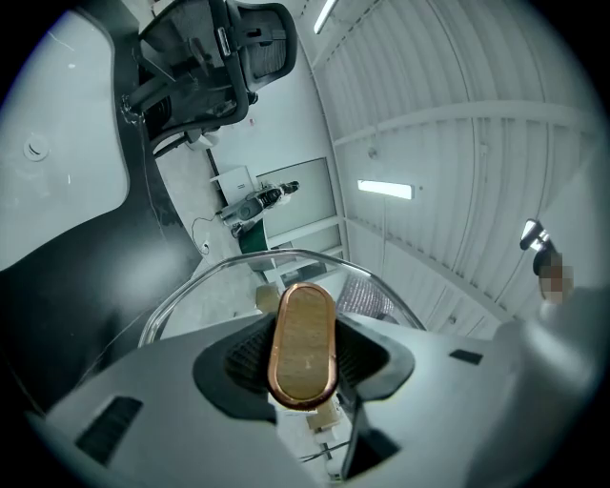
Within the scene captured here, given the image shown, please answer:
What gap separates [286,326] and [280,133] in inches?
140.36

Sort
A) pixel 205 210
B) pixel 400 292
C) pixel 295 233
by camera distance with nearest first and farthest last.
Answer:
pixel 205 210 < pixel 400 292 < pixel 295 233

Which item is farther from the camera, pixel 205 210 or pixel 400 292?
pixel 400 292

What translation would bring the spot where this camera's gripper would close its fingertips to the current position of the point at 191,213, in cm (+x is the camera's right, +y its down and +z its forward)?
(-138.4, -40.8, 134.9)

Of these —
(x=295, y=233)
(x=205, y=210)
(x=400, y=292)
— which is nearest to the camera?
(x=205, y=210)

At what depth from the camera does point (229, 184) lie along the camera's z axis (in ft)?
7.873

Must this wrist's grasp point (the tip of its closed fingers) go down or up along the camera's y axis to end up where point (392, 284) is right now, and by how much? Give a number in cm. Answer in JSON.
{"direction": "down", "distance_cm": 93.6}

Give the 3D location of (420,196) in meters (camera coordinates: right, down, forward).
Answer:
(1.634, -0.643, 1.661)

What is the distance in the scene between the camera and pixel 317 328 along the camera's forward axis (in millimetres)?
87

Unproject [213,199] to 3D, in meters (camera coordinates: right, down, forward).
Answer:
(-1.600, -0.744, 2.208)

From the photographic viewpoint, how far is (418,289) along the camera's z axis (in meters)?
2.179

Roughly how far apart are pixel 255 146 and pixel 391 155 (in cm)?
260.2

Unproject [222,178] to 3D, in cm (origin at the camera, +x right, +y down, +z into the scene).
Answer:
(-151.7, -117.4, 231.7)

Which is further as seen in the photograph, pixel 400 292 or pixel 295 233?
pixel 295 233

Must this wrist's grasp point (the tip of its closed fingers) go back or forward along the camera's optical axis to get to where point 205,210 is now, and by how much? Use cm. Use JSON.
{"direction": "forward", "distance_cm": 173.1}

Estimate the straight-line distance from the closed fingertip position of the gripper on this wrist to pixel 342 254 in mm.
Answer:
4623

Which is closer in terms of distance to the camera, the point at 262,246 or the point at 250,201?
the point at 250,201

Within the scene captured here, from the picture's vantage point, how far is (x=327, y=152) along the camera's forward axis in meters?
3.180

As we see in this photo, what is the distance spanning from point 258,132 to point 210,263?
2746 mm

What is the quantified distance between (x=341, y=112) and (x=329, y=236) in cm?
317.7

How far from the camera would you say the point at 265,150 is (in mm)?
2737

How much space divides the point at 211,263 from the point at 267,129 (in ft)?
9.339

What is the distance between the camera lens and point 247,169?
93.76 inches

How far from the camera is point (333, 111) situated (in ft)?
8.448

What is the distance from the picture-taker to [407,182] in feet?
5.866

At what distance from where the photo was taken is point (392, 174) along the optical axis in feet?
6.609

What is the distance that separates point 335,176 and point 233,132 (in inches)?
102.26
